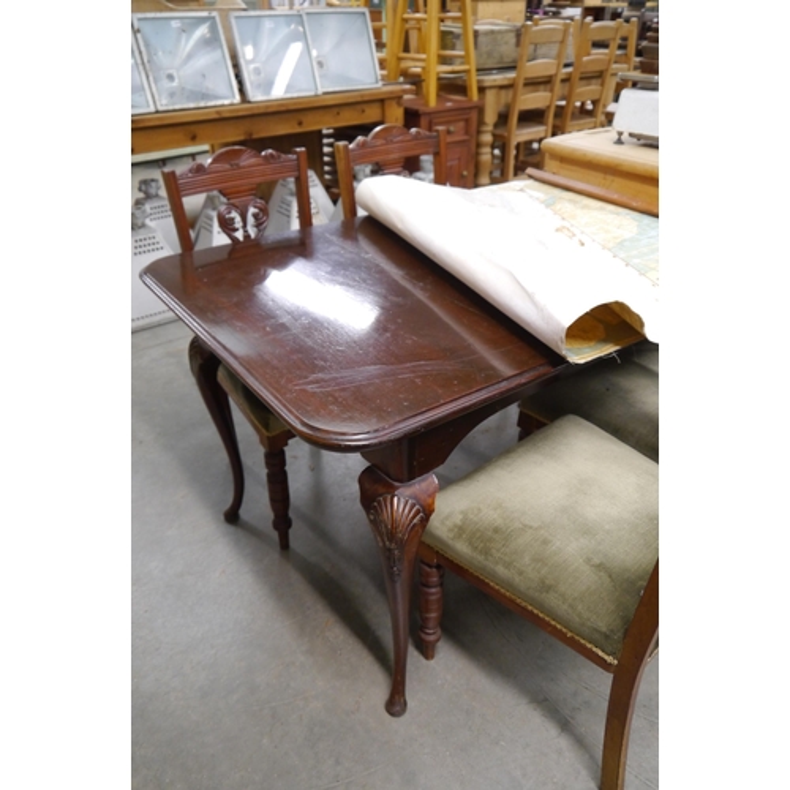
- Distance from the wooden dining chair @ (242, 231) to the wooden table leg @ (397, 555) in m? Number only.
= 1.08
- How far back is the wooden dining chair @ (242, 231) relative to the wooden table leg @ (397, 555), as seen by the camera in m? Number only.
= 0.65
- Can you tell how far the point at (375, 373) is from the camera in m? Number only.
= 1.78
